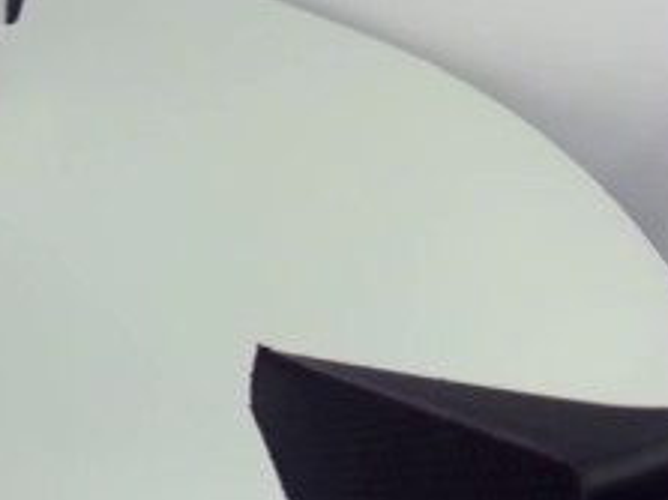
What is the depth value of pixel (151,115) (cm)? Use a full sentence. Pixel (151,115) is at a depth of 46.4 cm.
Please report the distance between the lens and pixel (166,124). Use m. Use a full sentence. Pixel (166,124) appears at a camera distance of 0.466 m.
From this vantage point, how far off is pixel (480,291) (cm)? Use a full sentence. The distance from the camera to pixel (480,291) is 51.6 cm.
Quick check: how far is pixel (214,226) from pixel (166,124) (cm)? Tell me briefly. Straight-line distance, pixel (214,226) to pixel (166,124): 9.1 cm.
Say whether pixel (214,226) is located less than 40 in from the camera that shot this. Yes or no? Yes
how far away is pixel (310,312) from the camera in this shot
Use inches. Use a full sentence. The depth of pixel (310,312) is 16.8 in.
